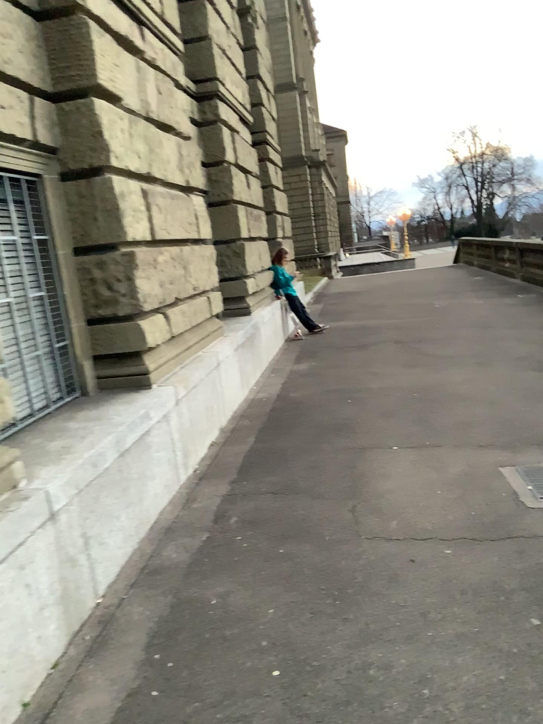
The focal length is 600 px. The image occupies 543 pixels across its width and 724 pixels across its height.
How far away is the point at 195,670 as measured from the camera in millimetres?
2445

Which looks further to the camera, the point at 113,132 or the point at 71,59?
the point at 113,132

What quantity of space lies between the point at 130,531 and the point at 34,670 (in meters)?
1.11

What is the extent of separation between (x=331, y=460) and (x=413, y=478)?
66 cm

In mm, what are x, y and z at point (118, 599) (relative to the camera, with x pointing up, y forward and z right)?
(-1209, 2965, -746)

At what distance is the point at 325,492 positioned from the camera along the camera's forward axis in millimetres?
3996

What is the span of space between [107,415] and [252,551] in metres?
1.22

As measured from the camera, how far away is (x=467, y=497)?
3742mm

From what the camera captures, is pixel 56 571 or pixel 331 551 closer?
pixel 56 571

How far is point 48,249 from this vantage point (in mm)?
4090

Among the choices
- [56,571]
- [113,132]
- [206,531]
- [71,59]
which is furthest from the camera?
[113,132]

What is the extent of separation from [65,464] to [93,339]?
1.54 metres

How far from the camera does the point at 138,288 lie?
14.5 ft

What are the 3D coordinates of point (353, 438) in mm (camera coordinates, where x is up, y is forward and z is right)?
(-689, 4918, 680)

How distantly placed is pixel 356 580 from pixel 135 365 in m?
2.28

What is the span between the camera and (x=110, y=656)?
2566 millimetres

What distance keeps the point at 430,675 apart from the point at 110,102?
3931mm

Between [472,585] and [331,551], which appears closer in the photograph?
[472,585]

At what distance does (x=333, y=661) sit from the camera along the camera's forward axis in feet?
7.95

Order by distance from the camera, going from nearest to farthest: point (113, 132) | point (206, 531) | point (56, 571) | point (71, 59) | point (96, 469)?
point (56, 571), point (96, 469), point (206, 531), point (71, 59), point (113, 132)

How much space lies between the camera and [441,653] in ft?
7.93

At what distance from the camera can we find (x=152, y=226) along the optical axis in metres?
4.83

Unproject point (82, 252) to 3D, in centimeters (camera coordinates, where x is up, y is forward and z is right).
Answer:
(71, 416, -130)
